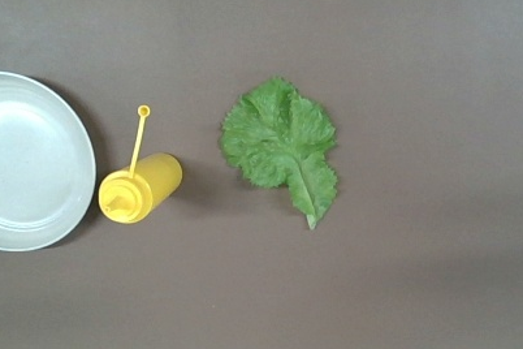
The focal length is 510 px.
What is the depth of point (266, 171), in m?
0.561
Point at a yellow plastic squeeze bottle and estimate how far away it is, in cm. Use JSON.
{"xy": [132, 190], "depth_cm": 42.7}
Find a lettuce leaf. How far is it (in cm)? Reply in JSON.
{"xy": [276, 138], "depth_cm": 55.5}
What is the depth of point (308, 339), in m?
0.626
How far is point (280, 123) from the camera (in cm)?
55.2
